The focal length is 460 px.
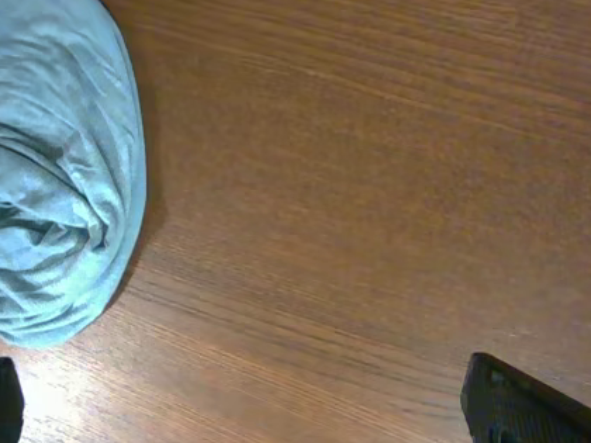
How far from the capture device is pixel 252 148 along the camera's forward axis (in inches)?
11.00

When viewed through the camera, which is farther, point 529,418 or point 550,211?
point 550,211

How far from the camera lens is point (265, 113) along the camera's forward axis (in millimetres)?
276

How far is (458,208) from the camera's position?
26.3 cm

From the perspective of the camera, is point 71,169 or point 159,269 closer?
point 71,169

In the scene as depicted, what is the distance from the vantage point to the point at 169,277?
0.295m

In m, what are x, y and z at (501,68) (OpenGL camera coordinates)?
(0.109, 0.082, -0.254)

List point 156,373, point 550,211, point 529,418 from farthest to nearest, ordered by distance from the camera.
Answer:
point 156,373, point 550,211, point 529,418

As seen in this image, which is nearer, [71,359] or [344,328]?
[344,328]

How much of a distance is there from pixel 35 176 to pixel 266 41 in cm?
16.8

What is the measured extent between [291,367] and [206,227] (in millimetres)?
103

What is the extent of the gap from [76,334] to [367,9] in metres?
0.277

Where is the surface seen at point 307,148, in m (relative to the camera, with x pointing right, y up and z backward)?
(0.006, 0.043, -0.274)

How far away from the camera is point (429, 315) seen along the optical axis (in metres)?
0.271

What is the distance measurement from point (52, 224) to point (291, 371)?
17.8 centimetres

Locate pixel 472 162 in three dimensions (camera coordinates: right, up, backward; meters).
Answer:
(0.095, 0.032, -0.260)

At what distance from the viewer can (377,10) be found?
261 millimetres

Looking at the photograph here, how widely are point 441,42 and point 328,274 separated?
0.473 ft

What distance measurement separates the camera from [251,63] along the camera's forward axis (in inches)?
10.83

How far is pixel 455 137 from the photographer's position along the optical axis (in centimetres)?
26.1

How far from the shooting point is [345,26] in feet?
0.869

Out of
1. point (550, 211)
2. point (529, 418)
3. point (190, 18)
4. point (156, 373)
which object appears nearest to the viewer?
point (529, 418)

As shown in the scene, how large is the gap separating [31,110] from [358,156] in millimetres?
215
